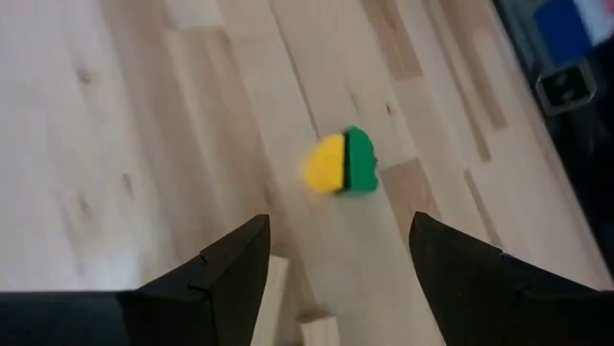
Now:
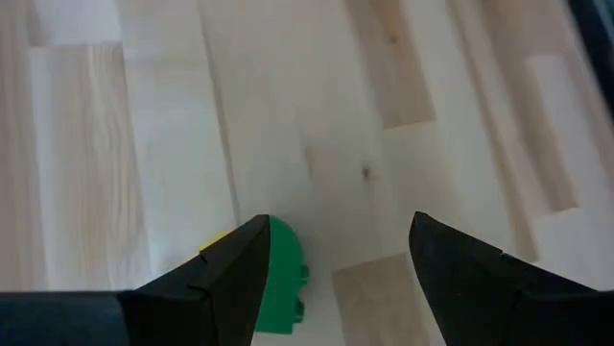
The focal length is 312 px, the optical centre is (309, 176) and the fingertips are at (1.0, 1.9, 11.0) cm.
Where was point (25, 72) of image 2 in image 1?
[167, 48]
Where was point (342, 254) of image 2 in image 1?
[384, 159]
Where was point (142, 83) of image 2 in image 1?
[243, 55]
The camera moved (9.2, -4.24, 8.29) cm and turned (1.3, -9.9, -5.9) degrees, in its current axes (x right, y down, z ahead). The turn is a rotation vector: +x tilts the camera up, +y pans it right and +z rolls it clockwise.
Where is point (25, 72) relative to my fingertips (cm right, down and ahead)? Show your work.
Same point in image 1: (167, 48)
Lens distortion: small
Without the rotation = (167, 48) rotated by (-1.3, 9.9, 5.9) degrees = (241, 53)
Parallax in x = 241 - 25 = 216 px
Pixels from centre = 241 - 309 = -68 px
Depth = (focal length * move right - pixels from centre * move ahead) / parallax = (312 * 9.2 - (-68) * 8.29) / 216 = (2870.4 - (-563.72)) / 216 = 3434.12 / 216 = 15.9 cm
Right of the camera ~ -14.7 cm
Down from the camera ~ -5.4 cm
From the fingertips = (right, down, depth) - fingertips = (-14.7, -5.4, 15.9) - (1.0, 1.9, 11.0) = (-15.7, -7.3, 4.9) cm
Is that point where the fingertips would close? no
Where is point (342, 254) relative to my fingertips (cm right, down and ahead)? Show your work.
Same point in image 1: (384, 159)
Lens distortion: small
Without the rotation = (384, 159) rotated by (-1.3, 9.9, 5.9) degrees = (445, 176)
Parallax in x = 445 - 342 = 103 px
Pixels from centre = 445 - 309 = 136 px
Depth = (focal length * move right - pixels from centre * move ahead) / parallax = (312 * 9.2 - 136 * 8.29) / 103 = (2870.4 - 1127.44) / 103 = 1742.96 / 103 = 16.9 cm
Right of the camera = (x - centre x) * depth / focal length = (342 - 309) * 16.9 / 312 = 1.8 cm
Down from the camera = (y - centre y) * depth / focal length = (254 - 176) * 16.9 / 312 = 4.2 cm
From the fingertips = (right, down, depth) - fingertips = (1.8, 4.2, 16.9) - (1.0, 1.9, 11.0) = (0.8, 2.3, 5.9) cm
Is that point where the fingertips would close? no
